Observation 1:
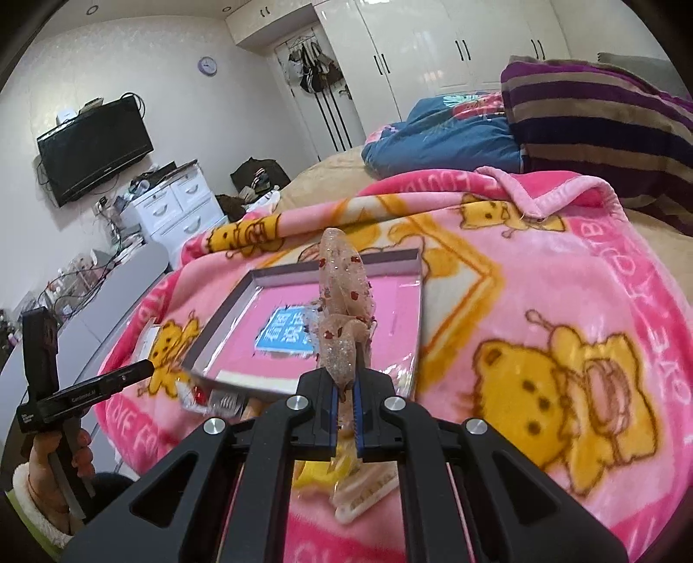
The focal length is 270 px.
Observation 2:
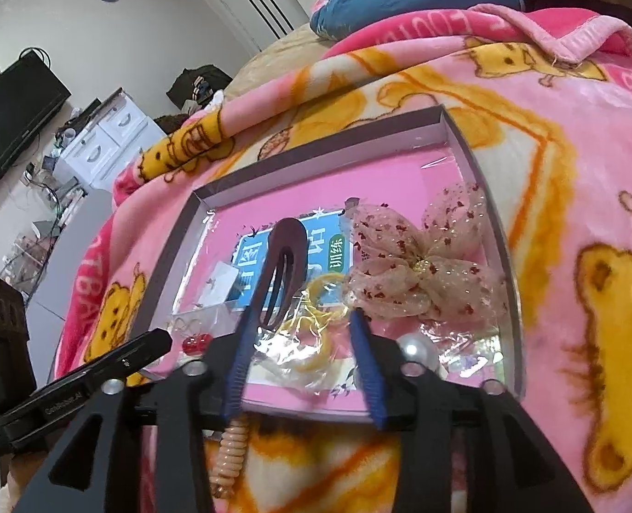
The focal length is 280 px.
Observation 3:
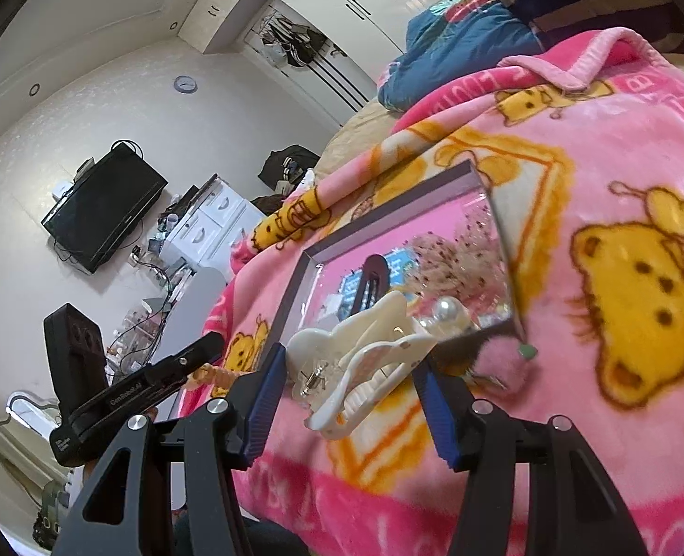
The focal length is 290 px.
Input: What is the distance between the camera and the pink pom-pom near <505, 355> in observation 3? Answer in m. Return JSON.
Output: {"value_m": 0.148}
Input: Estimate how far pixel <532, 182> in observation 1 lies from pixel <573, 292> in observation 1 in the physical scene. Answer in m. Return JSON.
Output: {"value_m": 0.282}
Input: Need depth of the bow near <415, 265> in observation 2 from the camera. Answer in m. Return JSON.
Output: {"value_m": 0.151}
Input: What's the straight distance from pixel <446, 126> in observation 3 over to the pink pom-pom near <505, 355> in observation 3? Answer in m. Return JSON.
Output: {"value_m": 0.418}
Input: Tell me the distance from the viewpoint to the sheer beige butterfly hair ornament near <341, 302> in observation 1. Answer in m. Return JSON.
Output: {"value_m": 0.123}
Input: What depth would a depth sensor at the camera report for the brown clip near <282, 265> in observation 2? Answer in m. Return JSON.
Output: {"value_m": 0.212}
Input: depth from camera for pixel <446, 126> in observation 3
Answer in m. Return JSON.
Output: {"value_m": 0.420}
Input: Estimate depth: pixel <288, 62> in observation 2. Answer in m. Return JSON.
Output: {"value_m": 0.716}
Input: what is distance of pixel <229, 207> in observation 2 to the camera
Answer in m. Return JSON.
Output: {"value_m": 0.333}
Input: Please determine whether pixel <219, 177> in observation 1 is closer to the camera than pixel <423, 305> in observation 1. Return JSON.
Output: {"value": false}
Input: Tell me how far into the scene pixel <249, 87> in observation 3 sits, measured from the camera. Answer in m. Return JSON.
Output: {"value_m": 2.446}
